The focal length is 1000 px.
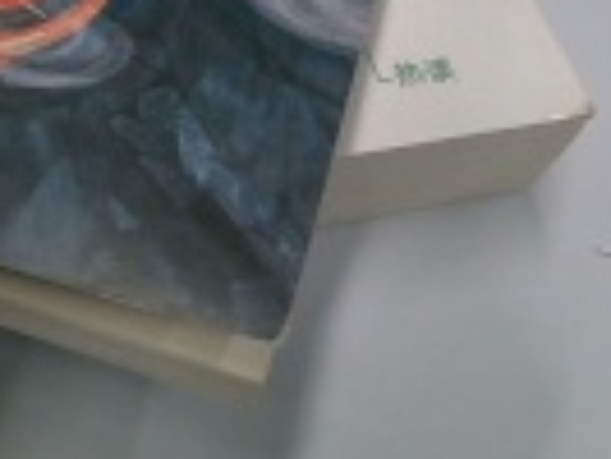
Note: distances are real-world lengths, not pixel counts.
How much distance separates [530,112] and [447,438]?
4.2 cm

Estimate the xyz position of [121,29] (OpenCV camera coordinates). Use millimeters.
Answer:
(-20, -22, 109)

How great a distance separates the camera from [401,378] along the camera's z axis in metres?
0.125

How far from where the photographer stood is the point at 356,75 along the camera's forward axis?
0.114 m

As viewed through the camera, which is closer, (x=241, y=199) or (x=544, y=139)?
(x=241, y=199)

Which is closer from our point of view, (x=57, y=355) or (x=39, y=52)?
(x=39, y=52)

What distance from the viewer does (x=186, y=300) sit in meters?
0.084

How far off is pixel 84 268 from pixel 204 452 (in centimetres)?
3.8

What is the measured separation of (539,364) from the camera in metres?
0.131

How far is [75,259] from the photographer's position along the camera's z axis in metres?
0.084

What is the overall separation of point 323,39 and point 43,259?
4.7 cm

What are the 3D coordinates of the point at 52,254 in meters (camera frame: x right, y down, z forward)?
(-0.021, 0.002, 0.083)

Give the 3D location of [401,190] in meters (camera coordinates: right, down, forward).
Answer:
(0.012, -0.005, 0.130)

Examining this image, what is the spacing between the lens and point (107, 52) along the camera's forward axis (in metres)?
0.102

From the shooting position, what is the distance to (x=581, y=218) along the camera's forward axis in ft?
0.472

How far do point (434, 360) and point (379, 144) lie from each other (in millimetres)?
29

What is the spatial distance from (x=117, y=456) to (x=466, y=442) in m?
0.043

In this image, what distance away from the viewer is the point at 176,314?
0.275ft

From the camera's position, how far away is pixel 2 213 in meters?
0.084

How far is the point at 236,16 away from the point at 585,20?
0.241 ft
